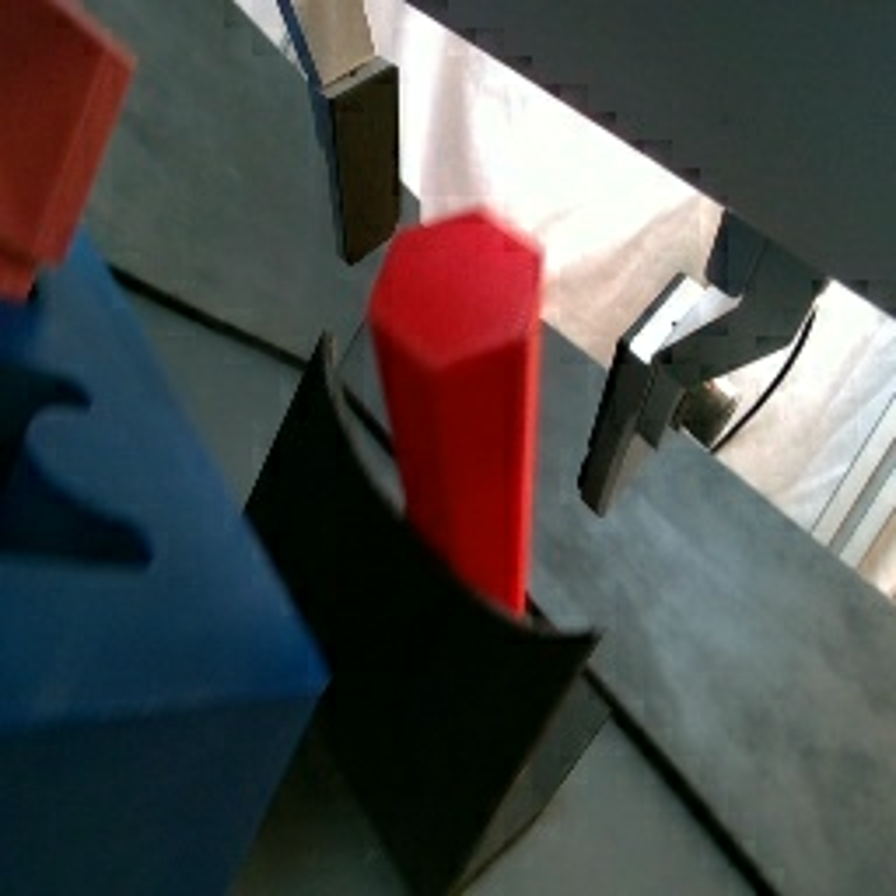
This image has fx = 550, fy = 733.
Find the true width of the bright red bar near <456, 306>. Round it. approx. 0.03 m
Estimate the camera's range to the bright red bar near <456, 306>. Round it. approx. 0.12 m
